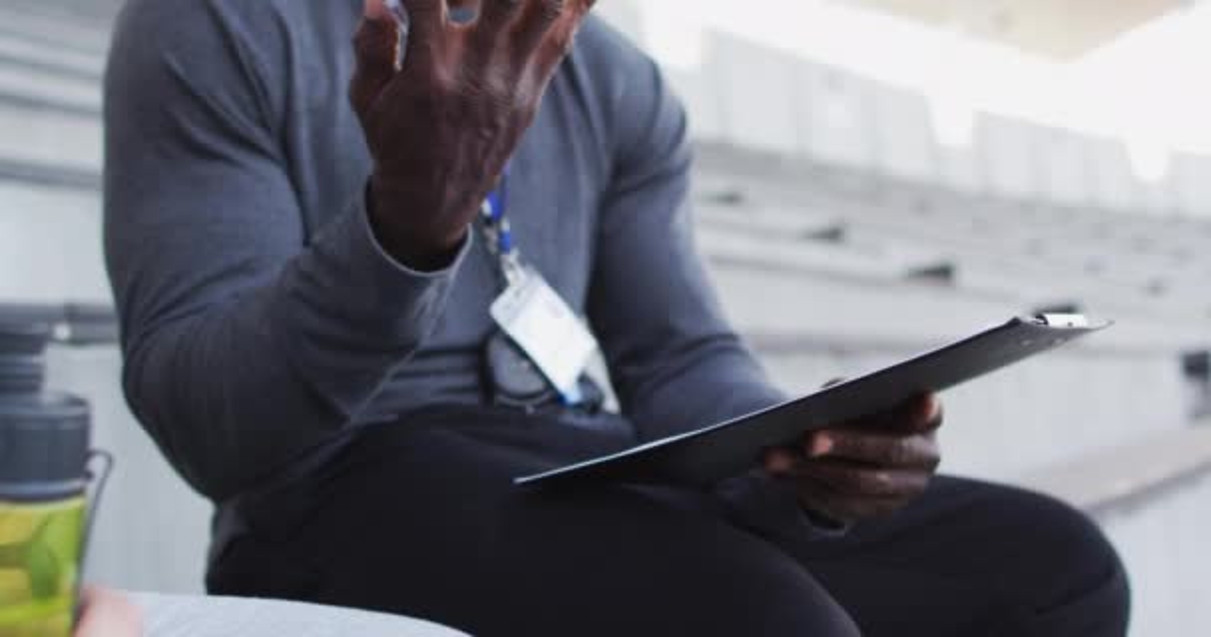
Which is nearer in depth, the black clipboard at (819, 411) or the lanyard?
the black clipboard
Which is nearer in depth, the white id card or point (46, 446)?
point (46, 446)
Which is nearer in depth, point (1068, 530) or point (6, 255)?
point (1068, 530)
